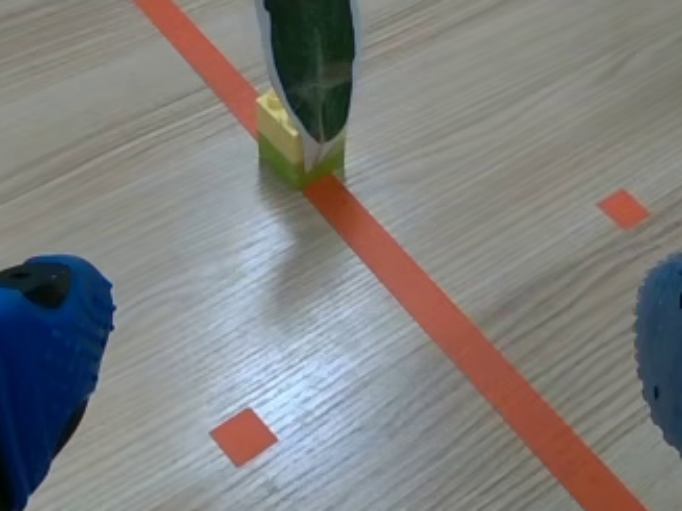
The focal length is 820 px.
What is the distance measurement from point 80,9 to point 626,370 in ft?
1.23

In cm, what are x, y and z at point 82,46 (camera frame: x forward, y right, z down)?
(47.5, -15.2, -12.3)

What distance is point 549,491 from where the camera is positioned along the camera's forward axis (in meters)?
0.32

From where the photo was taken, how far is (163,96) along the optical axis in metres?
0.45

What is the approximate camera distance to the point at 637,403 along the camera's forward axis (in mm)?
344

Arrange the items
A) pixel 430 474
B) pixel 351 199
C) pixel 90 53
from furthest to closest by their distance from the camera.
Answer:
pixel 90 53 → pixel 351 199 → pixel 430 474

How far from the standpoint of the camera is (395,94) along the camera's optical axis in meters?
0.46

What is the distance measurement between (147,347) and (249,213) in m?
0.09

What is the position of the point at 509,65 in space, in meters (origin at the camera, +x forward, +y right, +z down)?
(0.474, 0.097, -0.109)

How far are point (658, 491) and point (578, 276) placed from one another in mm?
104

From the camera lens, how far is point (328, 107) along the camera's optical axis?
38.2 centimetres

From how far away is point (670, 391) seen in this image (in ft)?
0.38

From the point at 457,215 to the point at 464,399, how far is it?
10.1 cm

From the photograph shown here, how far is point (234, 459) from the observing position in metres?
0.32

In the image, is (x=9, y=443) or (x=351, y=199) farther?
(x=351, y=199)

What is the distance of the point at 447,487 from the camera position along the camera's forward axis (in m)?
0.32

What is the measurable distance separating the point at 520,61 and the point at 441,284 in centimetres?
17.0

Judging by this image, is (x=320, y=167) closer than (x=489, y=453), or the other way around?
(x=489, y=453)

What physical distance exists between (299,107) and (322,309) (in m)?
0.09

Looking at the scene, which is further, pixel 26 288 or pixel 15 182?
pixel 15 182

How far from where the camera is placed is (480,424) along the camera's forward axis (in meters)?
0.34

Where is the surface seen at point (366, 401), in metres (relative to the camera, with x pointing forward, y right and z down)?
(0.341, 0.010, 0.061)

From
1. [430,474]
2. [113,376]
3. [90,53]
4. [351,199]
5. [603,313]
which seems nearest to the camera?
[430,474]
